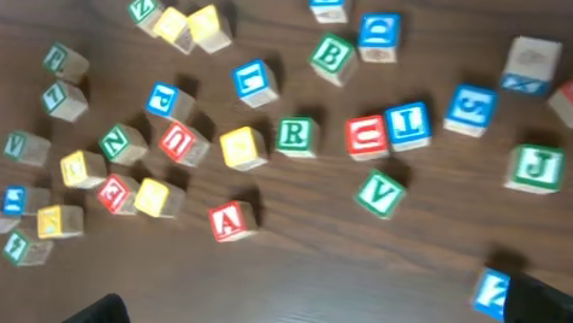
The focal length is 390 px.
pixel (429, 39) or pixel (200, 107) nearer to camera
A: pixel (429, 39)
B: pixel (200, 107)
A
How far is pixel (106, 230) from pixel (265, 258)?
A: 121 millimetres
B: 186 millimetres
B
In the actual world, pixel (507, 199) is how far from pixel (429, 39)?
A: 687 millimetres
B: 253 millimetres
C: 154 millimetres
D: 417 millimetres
C
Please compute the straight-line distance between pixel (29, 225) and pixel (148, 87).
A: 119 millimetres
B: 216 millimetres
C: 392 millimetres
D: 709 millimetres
B
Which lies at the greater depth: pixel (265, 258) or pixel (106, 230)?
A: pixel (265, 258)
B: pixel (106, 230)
B
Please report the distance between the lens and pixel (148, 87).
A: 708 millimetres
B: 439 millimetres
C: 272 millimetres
B
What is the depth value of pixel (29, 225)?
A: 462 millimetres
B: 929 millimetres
A
